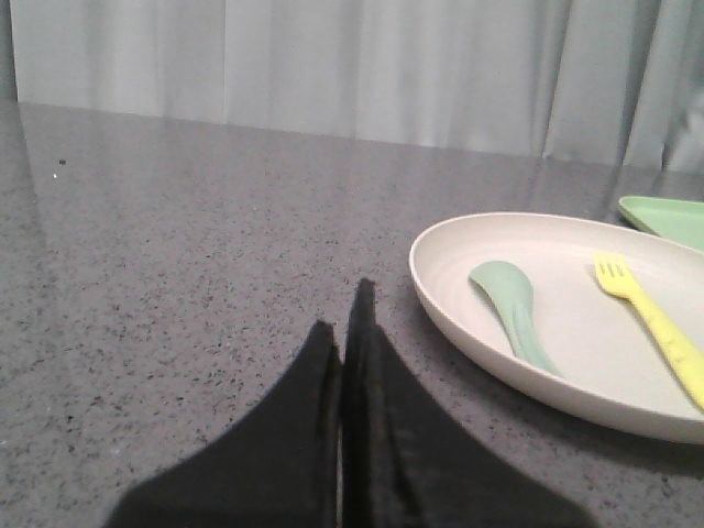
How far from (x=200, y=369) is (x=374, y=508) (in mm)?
200

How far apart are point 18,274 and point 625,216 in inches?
19.48

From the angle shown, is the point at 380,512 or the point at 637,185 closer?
the point at 380,512

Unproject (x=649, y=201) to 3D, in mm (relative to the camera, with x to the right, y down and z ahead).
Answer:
(299, -38, 548)

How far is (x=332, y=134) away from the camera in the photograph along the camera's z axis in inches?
29.69

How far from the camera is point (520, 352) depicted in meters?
0.277

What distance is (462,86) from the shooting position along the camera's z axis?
0.721 m

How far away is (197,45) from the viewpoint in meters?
0.713

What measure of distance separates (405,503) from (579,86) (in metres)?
0.741

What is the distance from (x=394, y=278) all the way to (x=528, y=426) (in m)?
0.144

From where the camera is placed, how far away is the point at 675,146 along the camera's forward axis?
74.2 cm

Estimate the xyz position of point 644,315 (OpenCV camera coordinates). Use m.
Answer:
(0.171, 0.044, 0.319)

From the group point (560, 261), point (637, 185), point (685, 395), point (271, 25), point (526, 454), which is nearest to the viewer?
point (526, 454)

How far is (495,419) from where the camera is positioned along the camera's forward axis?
0.239 metres

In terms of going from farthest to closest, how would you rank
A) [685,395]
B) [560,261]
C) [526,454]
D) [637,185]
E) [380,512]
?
[637,185] > [560,261] > [685,395] > [526,454] > [380,512]

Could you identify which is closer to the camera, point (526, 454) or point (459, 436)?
point (459, 436)

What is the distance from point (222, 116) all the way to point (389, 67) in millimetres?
239

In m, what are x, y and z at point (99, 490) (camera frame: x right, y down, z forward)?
(-0.087, 0.086, 0.188)

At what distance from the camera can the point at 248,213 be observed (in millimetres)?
445

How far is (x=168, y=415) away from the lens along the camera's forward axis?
0.223 metres

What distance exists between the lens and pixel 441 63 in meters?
0.711

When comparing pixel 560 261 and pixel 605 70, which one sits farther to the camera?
pixel 605 70

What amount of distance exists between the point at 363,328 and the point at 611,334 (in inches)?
9.75
